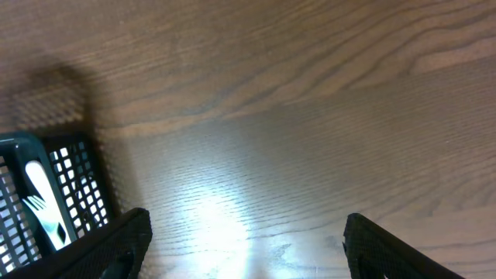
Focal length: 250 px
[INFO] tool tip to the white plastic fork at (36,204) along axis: 18.1 centimetres.
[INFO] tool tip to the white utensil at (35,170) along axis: 19.4 centimetres.
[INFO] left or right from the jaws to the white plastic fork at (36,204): Left.
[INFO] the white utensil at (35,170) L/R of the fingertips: Left.
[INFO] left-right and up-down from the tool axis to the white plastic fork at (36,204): 26.9 centimetres left, 13.9 centimetres down.
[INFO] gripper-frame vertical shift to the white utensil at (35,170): 9.6 centimetres down.
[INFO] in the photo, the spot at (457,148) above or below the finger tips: Above.
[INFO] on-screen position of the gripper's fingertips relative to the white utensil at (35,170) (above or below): Below.
